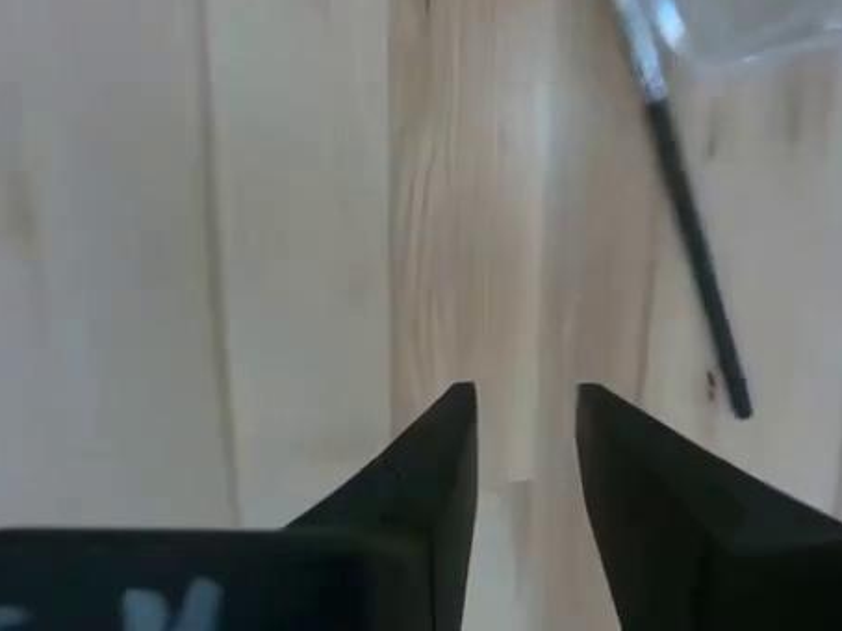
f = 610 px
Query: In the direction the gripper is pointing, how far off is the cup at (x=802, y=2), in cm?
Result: Approx. 9.1 centimeters.
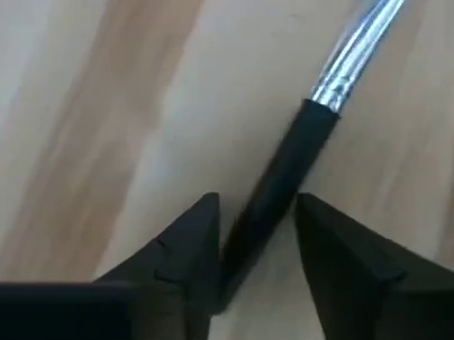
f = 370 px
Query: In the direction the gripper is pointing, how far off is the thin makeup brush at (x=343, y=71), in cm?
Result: Approx. 1.6 centimeters.
